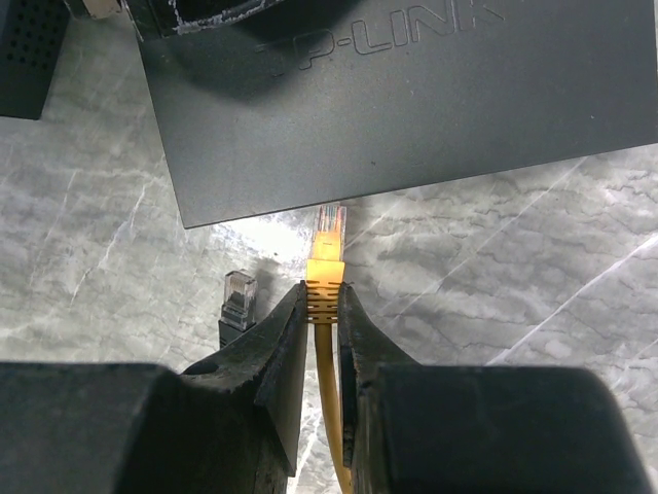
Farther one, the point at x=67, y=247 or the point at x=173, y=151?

the point at x=67, y=247

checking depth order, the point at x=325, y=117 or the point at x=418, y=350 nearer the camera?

the point at x=325, y=117

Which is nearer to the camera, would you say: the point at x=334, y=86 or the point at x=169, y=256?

the point at x=334, y=86

